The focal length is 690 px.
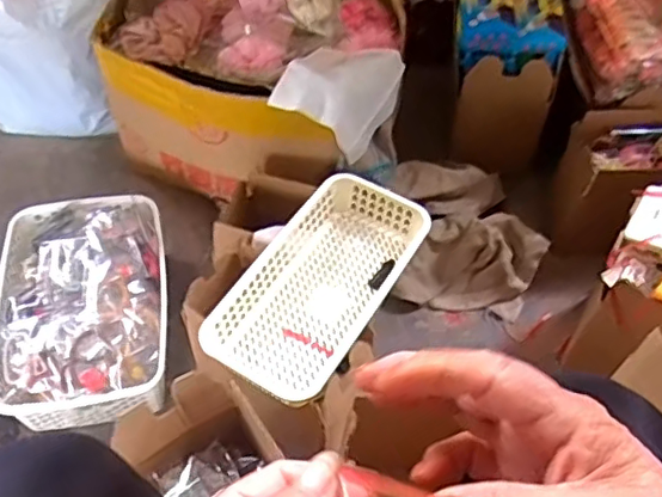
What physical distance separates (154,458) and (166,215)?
0.50m

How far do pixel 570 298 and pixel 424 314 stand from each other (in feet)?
0.70

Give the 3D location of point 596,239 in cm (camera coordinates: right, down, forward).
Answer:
(36.3, -1.2, 93.6)

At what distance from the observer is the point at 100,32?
878 millimetres

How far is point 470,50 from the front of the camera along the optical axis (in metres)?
0.95

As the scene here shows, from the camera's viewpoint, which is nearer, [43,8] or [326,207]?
[326,207]

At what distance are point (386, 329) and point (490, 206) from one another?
25.1cm

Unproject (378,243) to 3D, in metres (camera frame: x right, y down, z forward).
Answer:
(0.053, -0.006, 0.777)

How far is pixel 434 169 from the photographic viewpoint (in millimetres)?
987

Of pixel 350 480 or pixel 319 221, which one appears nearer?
pixel 350 480

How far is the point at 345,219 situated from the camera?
2.617ft

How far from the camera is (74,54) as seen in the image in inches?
39.73

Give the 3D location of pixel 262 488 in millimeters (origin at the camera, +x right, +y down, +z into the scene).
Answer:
(-26, 91, 261)

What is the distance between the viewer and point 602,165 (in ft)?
3.00

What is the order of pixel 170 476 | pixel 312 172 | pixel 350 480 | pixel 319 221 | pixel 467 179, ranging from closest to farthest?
1. pixel 350 480
2. pixel 170 476
3. pixel 319 221
4. pixel 312 172
5. pixel 467 179

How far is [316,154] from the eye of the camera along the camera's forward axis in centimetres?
85.4

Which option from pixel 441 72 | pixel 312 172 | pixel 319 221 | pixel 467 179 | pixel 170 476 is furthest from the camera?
pixel 441 72

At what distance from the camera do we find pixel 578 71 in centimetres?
98.8

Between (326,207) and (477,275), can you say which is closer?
(326,207)

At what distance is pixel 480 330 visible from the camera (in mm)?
957

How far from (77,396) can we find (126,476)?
0.39m

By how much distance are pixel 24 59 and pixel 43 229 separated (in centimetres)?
27.1

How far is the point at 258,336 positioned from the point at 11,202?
1.853 feet
